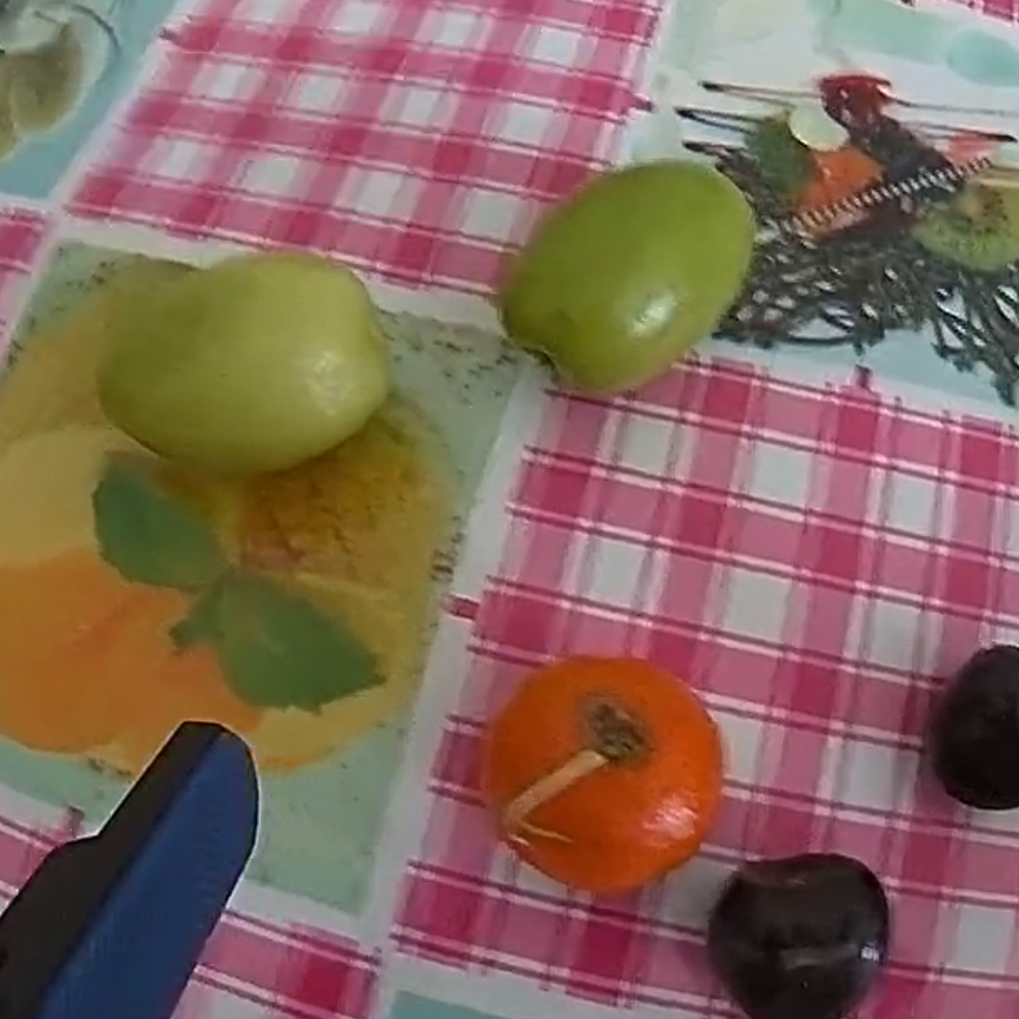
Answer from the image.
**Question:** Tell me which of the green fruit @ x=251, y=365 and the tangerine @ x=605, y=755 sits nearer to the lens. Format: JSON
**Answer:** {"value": "tangerine"}

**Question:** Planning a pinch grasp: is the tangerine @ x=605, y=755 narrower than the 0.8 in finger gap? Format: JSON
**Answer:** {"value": false}

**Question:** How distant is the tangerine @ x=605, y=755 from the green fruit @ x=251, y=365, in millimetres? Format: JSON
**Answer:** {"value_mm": 86}

